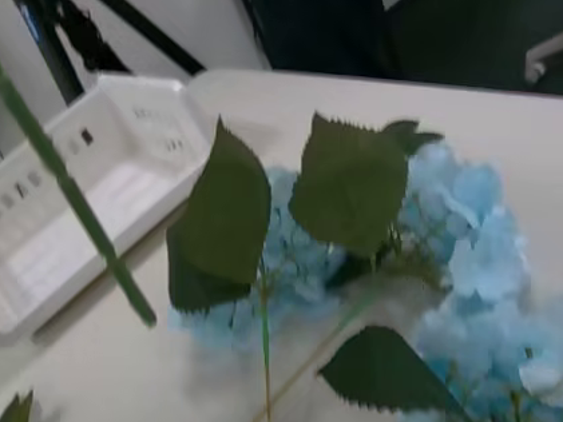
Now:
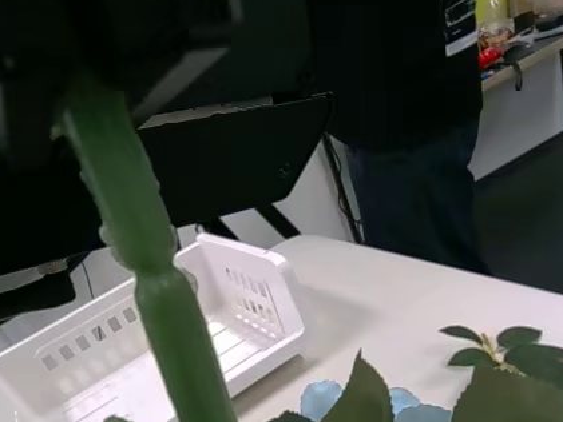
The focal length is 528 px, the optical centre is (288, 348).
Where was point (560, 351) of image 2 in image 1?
[432, 135]
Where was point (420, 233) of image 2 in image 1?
[326, 53]
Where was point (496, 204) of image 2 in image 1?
[420, 24]
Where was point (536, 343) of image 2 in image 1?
[414, 132]
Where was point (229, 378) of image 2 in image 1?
[149, 206]
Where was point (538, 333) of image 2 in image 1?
[415, 123]
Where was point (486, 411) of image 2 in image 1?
[330, 159]
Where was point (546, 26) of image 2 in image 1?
out of view
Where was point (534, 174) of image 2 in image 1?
out of view
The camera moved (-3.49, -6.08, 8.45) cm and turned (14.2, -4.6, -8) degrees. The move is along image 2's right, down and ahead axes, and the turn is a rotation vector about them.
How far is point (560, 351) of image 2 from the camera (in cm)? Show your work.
In image 1: (432, 135)
Lens distortion: small
With the camera's turn undone = (432, 135) rotated by (-14.2, 4.6, 8) degrees = (487, 296)
Disparity in x = 487 - 560 = -73 px
Pixels from centre = 487 - 288 = 199 px
Depth = (focal length * move right - pixels from centre * move ahead) / disparity = (528 * (-3.49) - 199 * 8.45) / (-73) = (-1842.72 - 1681.55) / (-73) = -3524.27 / (-73) = 48.3 cm
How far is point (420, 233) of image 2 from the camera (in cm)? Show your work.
In image 1: (326, 53)
Lens distortion: small
With the camera's turn undone = (326, 53) rotated by (-14.2, 4.6, 8) degrees = (392, 214)
Disparity in x = 392 - 420 = -28 px
Pixels from centre = 392 - 288 = 104 px
Depth = (focal length * move right - pixels from centre * move ahead) / disparity = (528 * (-3.49) - 104 * 8.45) / (-28) = (-1842.72 - 878.8) / (-28) = -2721.52 / (-28) = 97.2 cm
